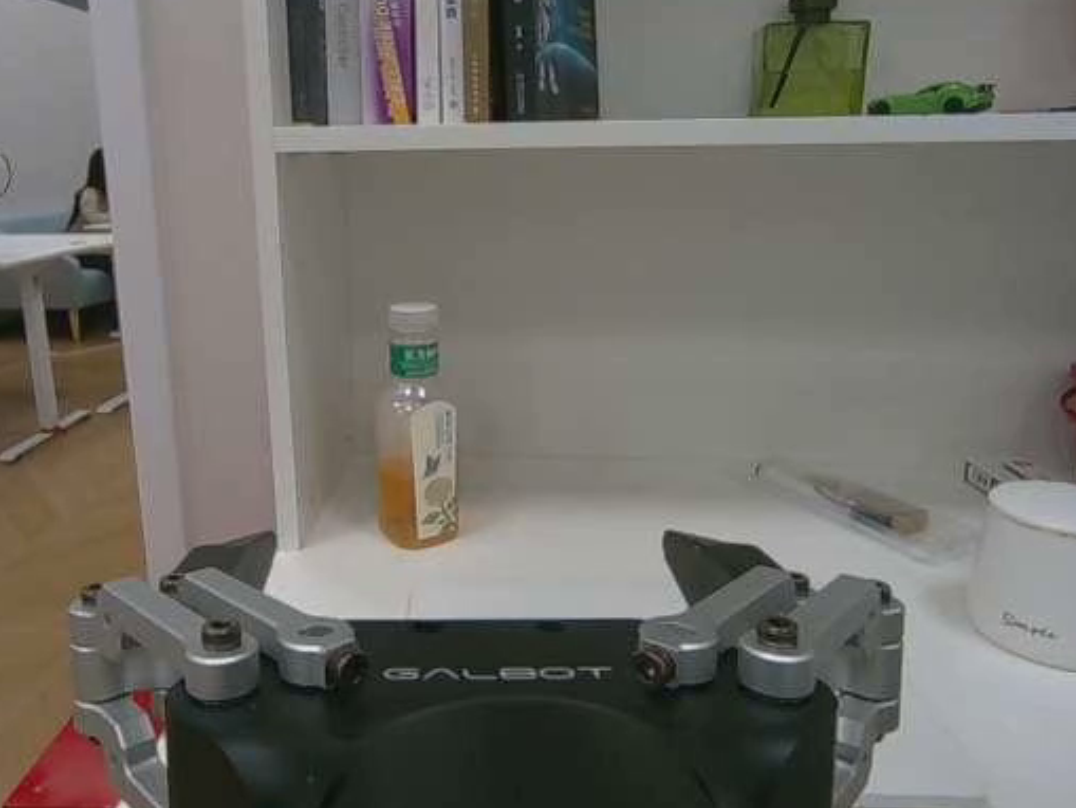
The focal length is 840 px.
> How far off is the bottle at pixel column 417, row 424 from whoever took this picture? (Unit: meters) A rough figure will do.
Roughly 0.67m from the viewpoint.
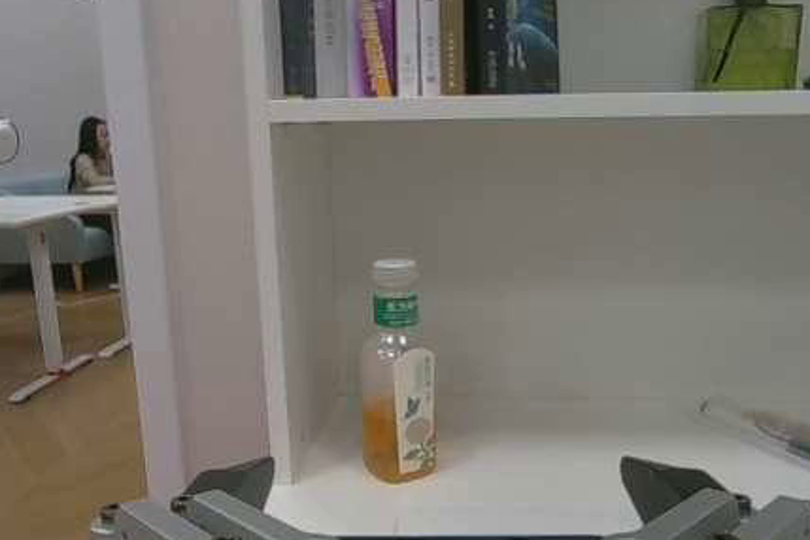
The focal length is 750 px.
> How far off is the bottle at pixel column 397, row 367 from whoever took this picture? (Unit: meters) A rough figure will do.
Roughly 0.66m from the viewpoint.
